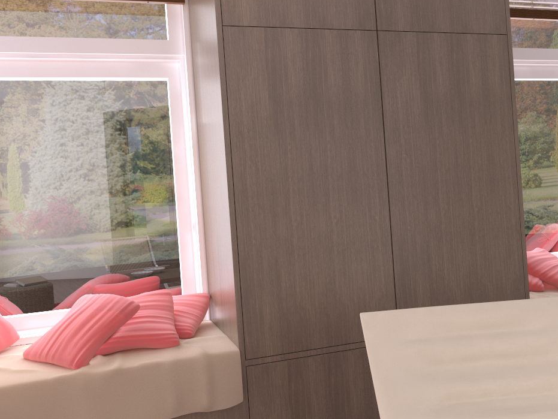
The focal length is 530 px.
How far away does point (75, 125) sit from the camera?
2579mm

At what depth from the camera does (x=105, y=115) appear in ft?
8.61

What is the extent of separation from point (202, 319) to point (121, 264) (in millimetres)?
527

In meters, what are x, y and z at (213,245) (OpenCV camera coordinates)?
(-0.30, 0.17, 2.45)

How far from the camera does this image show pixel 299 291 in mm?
2164

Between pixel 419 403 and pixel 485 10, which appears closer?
pixel 419 403

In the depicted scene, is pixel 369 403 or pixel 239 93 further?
pixel 369 403

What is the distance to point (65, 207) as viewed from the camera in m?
2.56

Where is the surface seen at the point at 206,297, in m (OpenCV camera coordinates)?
(-0.35, 0.42, 2.58)

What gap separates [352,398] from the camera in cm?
223

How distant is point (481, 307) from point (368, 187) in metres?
0.84

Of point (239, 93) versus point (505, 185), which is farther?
point (505, 185)

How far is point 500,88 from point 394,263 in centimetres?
97

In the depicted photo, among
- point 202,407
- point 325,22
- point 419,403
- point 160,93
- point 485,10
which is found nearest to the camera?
point 419,403

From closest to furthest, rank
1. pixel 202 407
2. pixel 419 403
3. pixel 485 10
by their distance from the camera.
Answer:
pixel 419 403 → pixel 202 407 → pixel 485 10

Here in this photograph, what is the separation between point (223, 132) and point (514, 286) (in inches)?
60.0

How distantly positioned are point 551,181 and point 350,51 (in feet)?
6.45

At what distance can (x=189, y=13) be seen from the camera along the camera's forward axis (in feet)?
8.60

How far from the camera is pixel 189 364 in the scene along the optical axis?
6.58ft

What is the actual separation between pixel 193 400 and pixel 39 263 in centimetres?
108

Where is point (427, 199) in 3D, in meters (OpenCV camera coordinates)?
(0.65, -0.04, 2.35)

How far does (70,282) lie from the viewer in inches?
101

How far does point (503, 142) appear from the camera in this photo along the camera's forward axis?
248 centimetres
